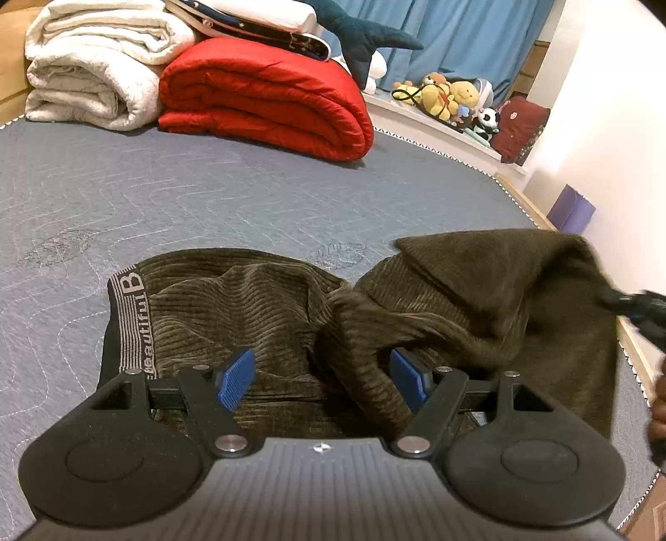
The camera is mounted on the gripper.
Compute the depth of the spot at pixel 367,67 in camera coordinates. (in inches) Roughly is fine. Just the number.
32
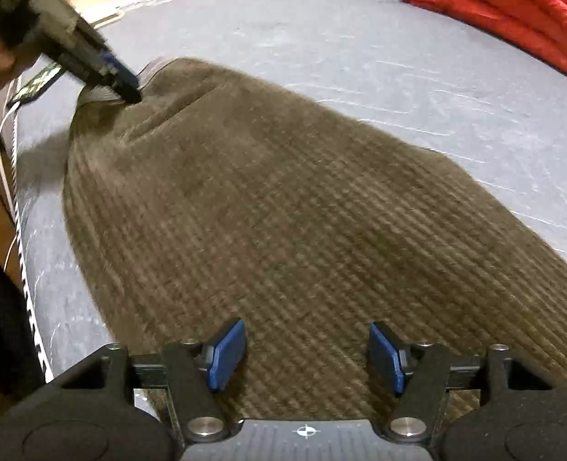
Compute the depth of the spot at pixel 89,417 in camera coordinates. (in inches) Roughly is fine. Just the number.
2
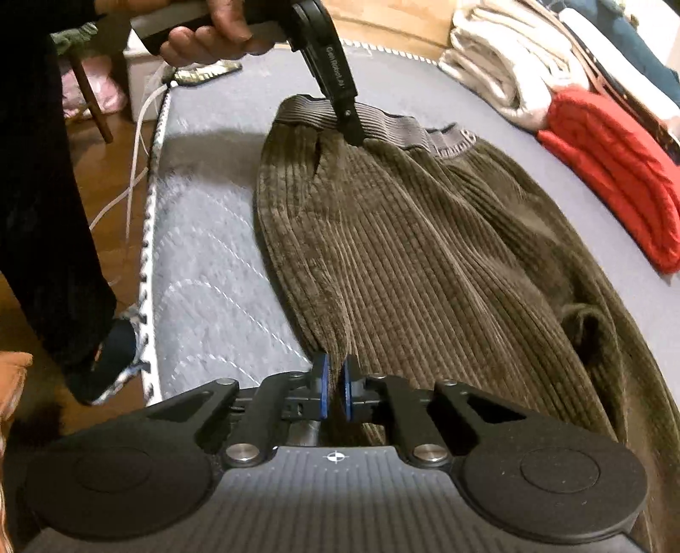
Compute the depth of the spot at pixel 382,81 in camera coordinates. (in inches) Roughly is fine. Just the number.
26
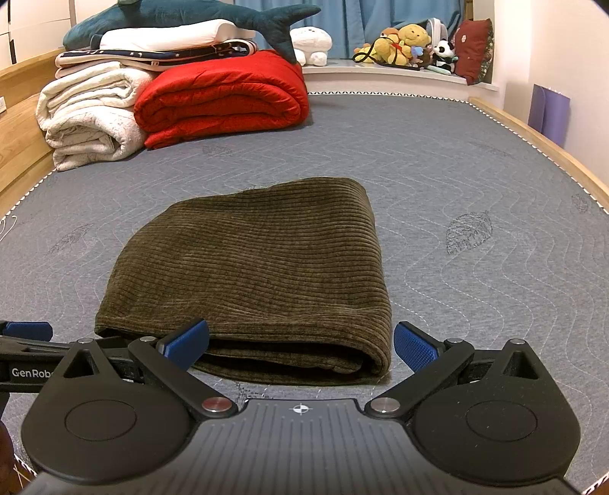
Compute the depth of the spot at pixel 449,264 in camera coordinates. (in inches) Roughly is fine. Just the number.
15
